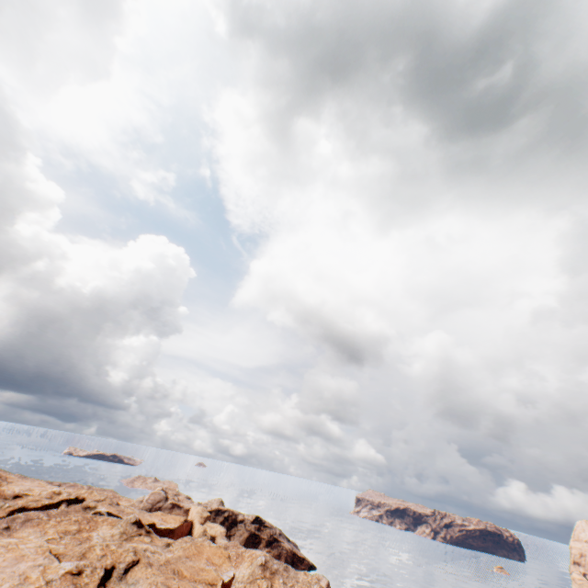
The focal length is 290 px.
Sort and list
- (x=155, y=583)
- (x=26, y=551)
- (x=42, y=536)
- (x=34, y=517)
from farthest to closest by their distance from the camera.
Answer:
(x=34, y=517)
(x=42, y=536)
(x=26, y=551)
(x=155, y=583)

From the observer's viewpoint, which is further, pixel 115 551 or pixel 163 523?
pixel 163 523

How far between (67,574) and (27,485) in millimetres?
51570

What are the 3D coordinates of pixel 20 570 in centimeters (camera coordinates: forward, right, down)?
(3256, -3027, 3058)

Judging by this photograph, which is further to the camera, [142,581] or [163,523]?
[163,523]

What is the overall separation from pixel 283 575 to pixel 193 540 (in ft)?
63.4

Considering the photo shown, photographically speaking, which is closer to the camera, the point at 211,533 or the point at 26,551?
the point at 26,551

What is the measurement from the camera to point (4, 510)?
53719 mm

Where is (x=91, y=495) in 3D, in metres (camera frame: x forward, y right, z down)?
(69.50, -47.89, 47.67)

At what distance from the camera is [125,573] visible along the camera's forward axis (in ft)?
120

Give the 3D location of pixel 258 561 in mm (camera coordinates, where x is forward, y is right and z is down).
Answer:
(59500, -7159, 54201)

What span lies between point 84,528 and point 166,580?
26099mm

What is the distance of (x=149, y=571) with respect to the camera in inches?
1471

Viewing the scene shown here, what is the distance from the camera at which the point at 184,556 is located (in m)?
45.6

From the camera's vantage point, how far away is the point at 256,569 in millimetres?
58656

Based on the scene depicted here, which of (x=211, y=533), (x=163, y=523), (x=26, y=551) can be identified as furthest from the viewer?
(x=211, y=533)

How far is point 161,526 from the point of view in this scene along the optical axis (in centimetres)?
6562

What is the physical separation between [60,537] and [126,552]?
14.8 m

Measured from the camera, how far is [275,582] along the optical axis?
5678 centimetres

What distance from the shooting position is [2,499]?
191 ft

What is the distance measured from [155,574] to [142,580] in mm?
1463

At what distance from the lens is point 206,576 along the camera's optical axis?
4147 cm

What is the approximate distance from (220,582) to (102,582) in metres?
14.8
